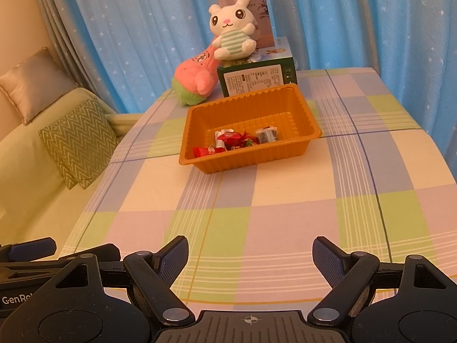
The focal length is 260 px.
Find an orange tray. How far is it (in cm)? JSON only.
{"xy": [282, 106], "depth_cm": 61.3}
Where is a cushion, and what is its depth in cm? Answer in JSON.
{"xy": [80, 139], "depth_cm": 114.5}
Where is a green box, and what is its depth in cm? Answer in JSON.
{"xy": [271, 66], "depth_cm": 61.5}
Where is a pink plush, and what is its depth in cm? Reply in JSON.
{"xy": [195, 80], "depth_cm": 70.8}
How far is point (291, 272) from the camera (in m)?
0.342
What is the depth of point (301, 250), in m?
0.365
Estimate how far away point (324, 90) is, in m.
0.693
